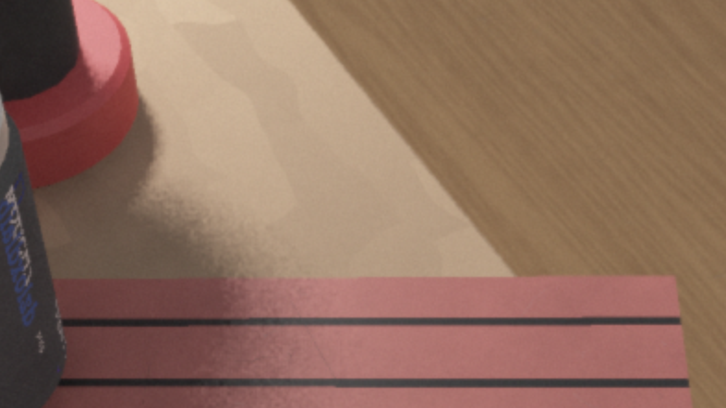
distance camera to the spot at (677, 218):
1.66 meters
farther target (the spot at (725, 279), the spot at (350, 250)):
The spot at (725, 279)
the spot at (394, 266)–the spot at (157, 366) distance:
0.10 meters
